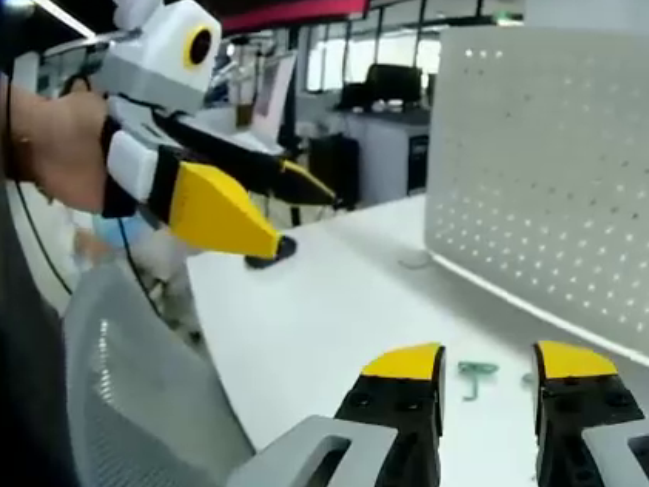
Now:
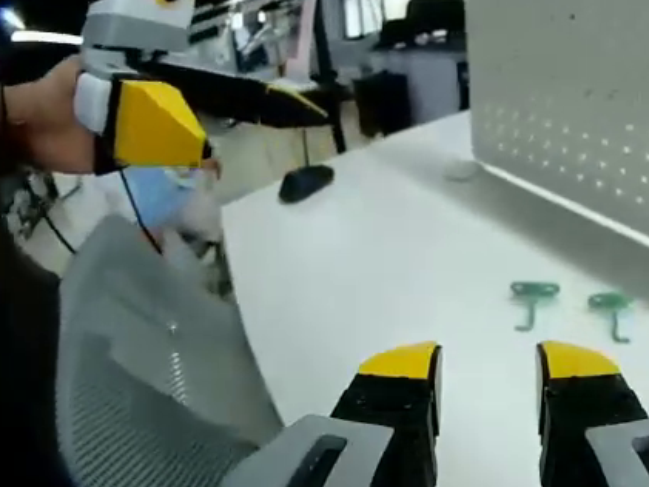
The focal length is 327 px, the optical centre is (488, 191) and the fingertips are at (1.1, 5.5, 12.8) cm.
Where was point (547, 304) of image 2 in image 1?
[487, 381]
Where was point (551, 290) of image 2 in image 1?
[490, 369]
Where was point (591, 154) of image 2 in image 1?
[531, 242]
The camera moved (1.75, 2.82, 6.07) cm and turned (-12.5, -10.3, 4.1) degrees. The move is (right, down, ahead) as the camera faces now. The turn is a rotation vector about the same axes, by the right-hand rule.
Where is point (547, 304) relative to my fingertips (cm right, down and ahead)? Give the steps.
In image 1: (487, 381)
Lens distortion: too large to triangulate
Depth by eye ≈ 27.5 cm
Right of the camera ≈ 5.3 cm
Down from the camera ≈ 10.1 cm
From the fingertips = (right, down, depth) - fingertips = (5.3, 10.1, 27.5) - (1.1, 5.5, 12.8) = (4.2, 4.6, 14.7) cm
If I closed now, would that point be between the fingertips? no
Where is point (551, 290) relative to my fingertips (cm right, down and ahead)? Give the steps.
In image 1: (490, 369)
Lens distortion: too large to triangulate
Depth by eye ≈ 27.8 cm
Right of the camera ≈ 5.6 cm
Down from the camera ≈ 8.8 cm
From the fingertips = (right, down, depth) - fingertips = (5.6, 8.8, 27.8) - (1.1, 5.5, 12.8) = (4.5, 3.3, 15.0) cm
If I closed now, would that point be between the fingertips? no
